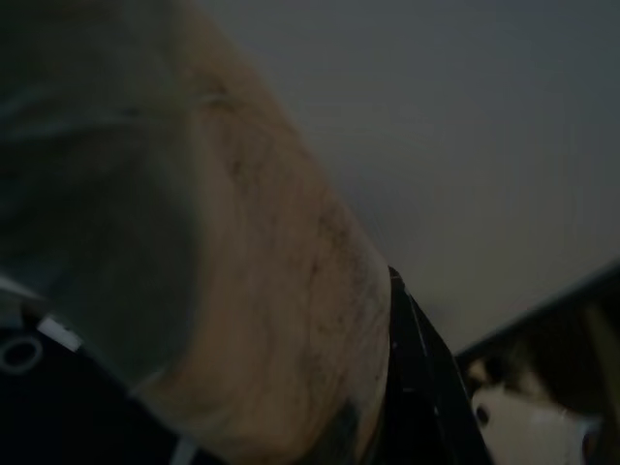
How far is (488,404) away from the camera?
0.607m

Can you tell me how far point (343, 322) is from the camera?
0.213 ft

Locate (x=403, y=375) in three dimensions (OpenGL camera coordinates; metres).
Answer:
(0.015, -0.024, -0.064)

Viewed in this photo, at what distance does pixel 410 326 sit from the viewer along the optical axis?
7.2 cm

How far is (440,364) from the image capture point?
0.069m

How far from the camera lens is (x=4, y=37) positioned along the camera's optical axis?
0.064 meters

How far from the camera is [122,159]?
69 millimetres

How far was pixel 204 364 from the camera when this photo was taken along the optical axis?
0.064 m

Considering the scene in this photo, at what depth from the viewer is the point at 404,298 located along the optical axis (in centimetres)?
7.7

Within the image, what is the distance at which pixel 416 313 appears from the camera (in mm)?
76
